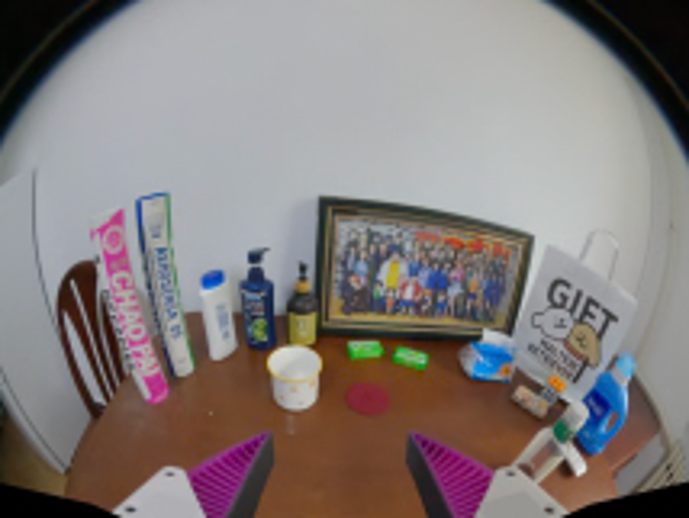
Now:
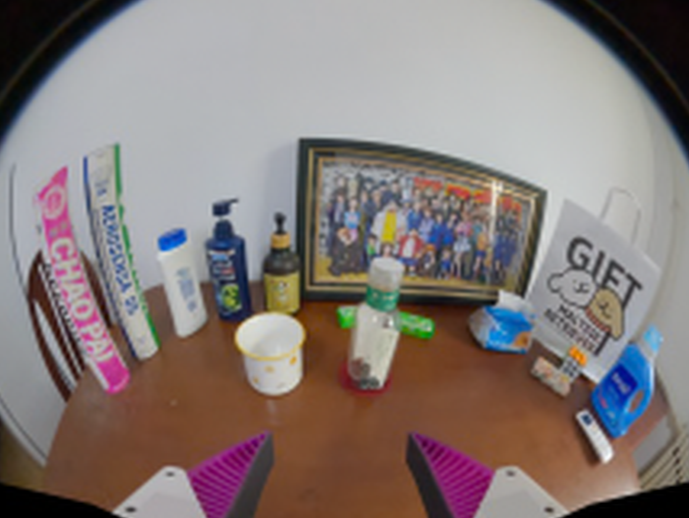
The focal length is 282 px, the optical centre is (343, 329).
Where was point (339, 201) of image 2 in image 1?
[351, 252]
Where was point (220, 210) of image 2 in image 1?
[254, 258]
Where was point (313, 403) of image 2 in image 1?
[327, 418]
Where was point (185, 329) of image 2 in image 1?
[218, 354]
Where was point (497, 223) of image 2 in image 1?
[487, 268]
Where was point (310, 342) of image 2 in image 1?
[325, 370]
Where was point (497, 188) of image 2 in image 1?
[488, 237]
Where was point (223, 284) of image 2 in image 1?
[254, 319]
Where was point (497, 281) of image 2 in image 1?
[487, 319]
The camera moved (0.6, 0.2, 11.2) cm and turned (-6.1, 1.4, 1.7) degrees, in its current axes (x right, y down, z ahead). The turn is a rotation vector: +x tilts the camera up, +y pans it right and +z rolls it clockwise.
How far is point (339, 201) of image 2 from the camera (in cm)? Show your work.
Match in image 1: (351, 252)
Lens distortion: too large to triangulate
Estimated depth ≈ 52.0 cm
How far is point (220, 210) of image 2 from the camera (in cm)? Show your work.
Match in image 1: (254, 258)
Lens distortion: too large to triangulate
Estimated depth ≈ 40.4 cm
